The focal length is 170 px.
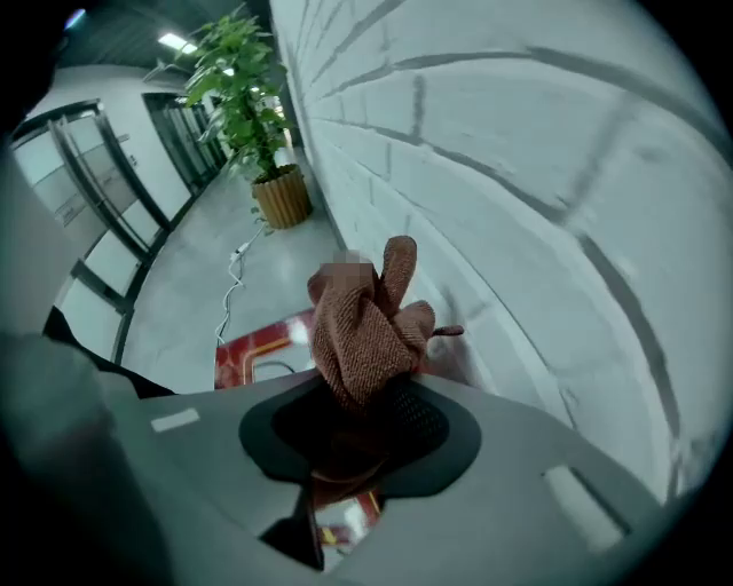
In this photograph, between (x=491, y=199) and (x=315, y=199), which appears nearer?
(x=491, y=199)

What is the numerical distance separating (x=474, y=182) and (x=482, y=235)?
0.032 meters

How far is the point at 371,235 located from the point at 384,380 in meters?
0.303

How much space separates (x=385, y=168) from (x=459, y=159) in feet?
0.396

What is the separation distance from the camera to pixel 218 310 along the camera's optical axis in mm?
874

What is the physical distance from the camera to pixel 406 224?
0.612ft

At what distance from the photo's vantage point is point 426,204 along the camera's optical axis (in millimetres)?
135

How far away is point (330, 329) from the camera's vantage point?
0.089 meters

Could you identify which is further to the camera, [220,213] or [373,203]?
[220,213]

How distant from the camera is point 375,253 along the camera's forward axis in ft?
1.193

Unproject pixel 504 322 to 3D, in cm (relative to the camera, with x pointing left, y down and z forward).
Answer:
(-9.1, 2.0, 9.5)

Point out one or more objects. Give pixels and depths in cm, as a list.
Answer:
- brown cloth (367, 327): 9.1 cm

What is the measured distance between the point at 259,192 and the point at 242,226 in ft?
1.952

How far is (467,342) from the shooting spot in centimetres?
14.4

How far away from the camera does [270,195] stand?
0.997m

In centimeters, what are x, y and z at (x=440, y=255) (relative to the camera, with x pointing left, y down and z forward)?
(-6.6, -3.3, 14.5)

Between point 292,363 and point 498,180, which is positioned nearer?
point 498,180

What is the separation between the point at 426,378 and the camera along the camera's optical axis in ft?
0.276
